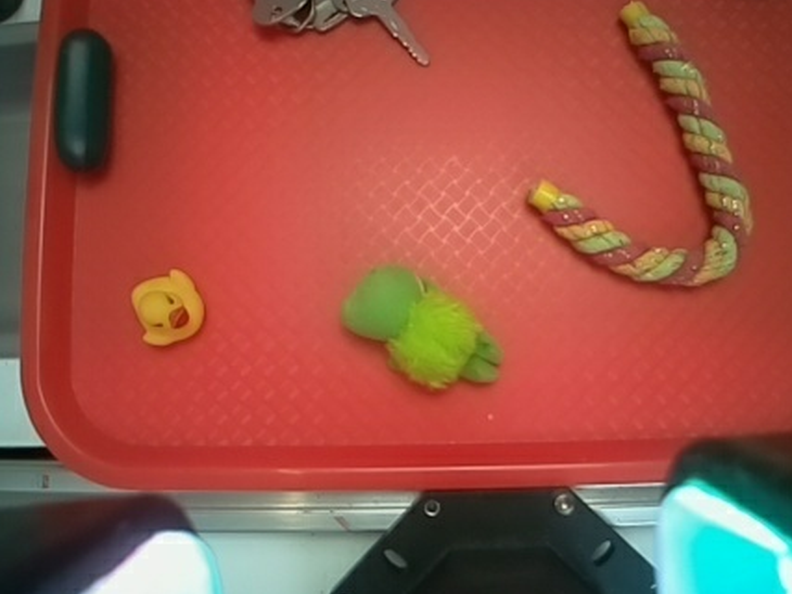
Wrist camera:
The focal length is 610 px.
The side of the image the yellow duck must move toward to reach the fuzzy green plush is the right.
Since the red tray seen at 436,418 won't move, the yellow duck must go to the right in the image to meet it.
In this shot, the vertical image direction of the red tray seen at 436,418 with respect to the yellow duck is down.
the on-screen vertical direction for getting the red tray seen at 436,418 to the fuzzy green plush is up
